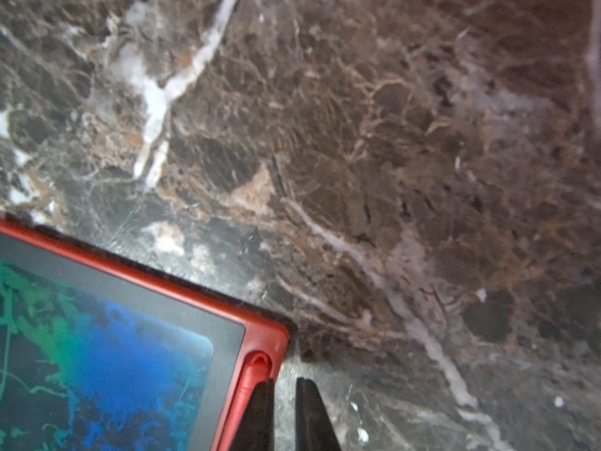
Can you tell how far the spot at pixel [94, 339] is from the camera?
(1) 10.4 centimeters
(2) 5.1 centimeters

1

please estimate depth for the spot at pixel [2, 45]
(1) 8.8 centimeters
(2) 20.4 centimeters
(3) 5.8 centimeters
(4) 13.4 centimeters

1

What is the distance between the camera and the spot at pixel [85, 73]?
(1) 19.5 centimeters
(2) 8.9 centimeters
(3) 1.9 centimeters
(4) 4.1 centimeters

2

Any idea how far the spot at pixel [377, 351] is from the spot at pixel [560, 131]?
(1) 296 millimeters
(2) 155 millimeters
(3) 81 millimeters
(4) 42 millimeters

3

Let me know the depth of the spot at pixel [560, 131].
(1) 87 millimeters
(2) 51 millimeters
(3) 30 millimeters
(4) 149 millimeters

1

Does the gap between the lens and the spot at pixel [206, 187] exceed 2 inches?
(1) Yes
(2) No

1

